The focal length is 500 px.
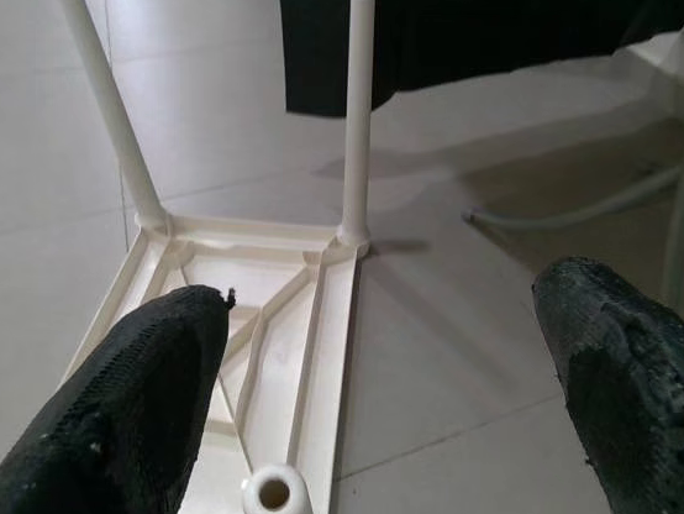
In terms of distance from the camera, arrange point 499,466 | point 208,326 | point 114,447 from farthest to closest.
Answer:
1. point 499,466
2. point 208,326
3. point 114,447

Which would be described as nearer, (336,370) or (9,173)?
(336,370)

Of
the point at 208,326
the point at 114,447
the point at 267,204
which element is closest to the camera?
the point at 114,447

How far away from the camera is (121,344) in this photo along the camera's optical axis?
0.071 m

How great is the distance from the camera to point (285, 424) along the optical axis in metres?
0.605

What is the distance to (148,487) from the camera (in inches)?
2.71

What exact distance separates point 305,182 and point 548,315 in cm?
84.7

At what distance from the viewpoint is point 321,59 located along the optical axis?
2.379 feet

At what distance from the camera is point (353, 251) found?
0.791 m

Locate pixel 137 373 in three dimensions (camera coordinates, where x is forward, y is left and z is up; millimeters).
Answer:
(68, 27, -16)

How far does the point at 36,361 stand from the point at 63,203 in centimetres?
32.3

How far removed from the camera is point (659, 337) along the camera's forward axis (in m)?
0.067

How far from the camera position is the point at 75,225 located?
2.804 feet

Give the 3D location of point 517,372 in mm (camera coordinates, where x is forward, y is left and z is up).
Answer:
(686, -241, -158)

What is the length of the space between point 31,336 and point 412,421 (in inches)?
21.30

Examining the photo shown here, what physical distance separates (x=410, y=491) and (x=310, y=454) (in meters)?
0.124

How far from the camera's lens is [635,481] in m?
0.069

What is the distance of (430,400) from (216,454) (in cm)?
27.3

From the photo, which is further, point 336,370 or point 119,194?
point 119,194

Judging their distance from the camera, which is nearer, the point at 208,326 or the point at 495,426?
the point at 208,326

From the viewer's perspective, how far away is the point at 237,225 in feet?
2.640

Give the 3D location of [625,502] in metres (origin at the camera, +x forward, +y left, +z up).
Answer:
(0.072, -0.040, -0.035)

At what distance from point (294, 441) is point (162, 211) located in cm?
43.8
